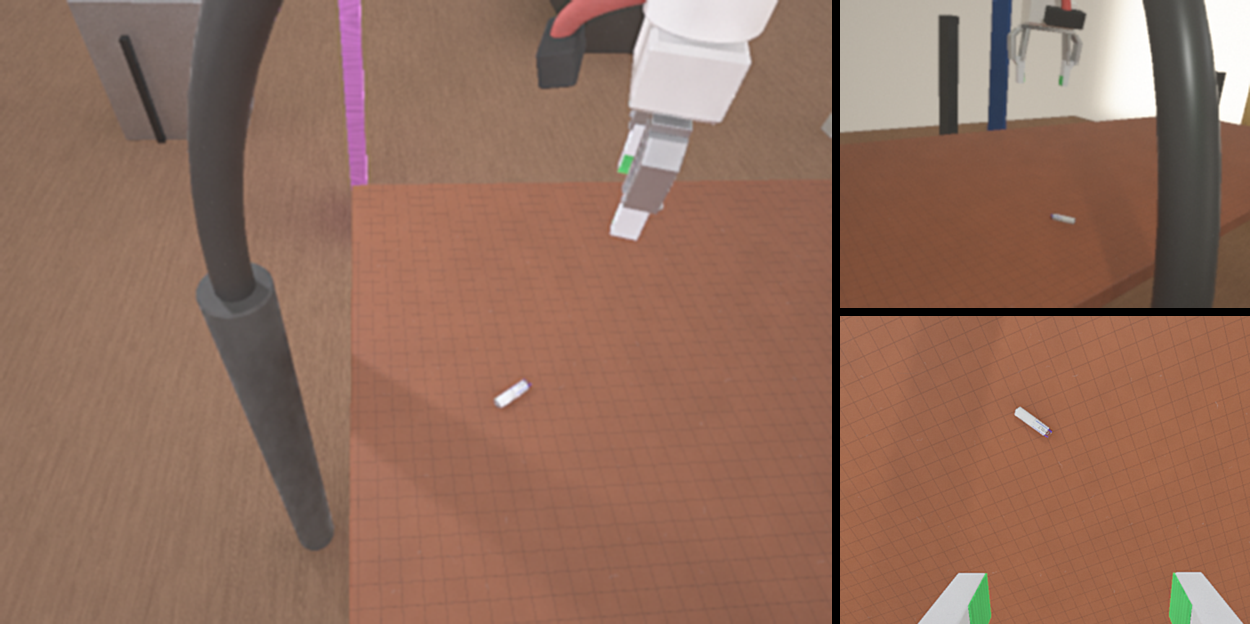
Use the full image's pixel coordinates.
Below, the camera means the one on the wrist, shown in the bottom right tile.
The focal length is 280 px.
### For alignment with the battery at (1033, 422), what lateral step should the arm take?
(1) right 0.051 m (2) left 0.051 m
2

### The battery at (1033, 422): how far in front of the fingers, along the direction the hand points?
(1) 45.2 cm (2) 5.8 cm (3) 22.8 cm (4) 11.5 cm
3

